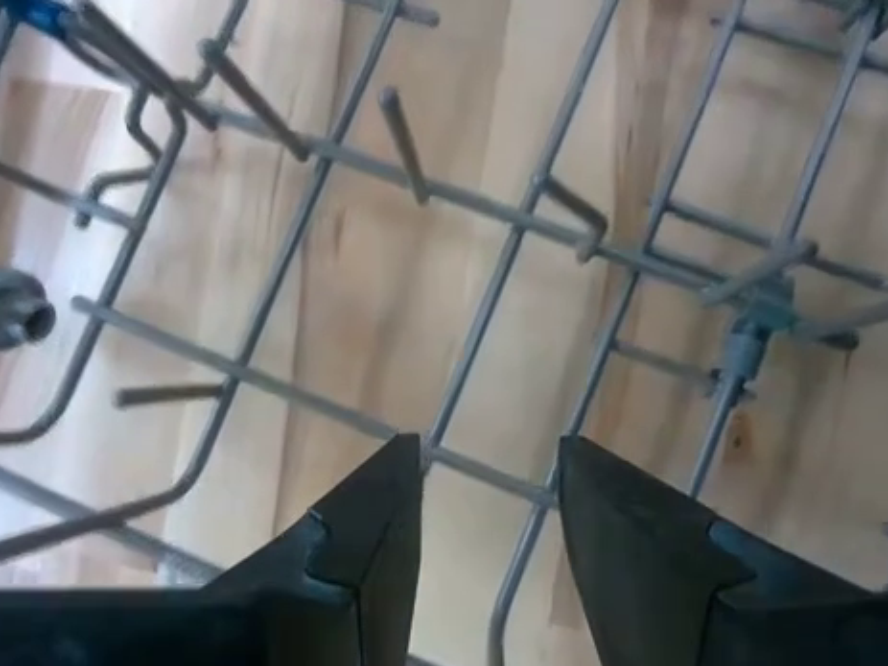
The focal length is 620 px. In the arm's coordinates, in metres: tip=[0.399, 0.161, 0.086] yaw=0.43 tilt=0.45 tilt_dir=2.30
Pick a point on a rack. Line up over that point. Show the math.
Rack: pixel (764, 323)
Going straight down, the gripper lands at: (508, 435)
Gap right in the picture ~ 0.075 m
Gap up in the picture ~ 0.034 m
Picture right, in the arm's axes = (cos(yaw), sin(yaw)) = (cos(0.43), sin(0.43)) = (0.909, 0.417)
Picture up, in the arm's axes = (-sin(yaw), cos(yaw)) = (-0.417, 0.909)
Move = gap right * picture right + gap up * picture up = 0.075 * (0.909, 0.417) + 0.034 * (-0.417, 0.909) = (0.054, 0.062) m
New position = tip + move = (0.399, 0.161) + (0.054, 0.062) = (0.453, 0.223) m
Length of the move = sqrt(0.054**2 + 0.062**2) = 0.082 m
Lined up before moving (within 0.02 m)? 0.082 >= 0.02, so no
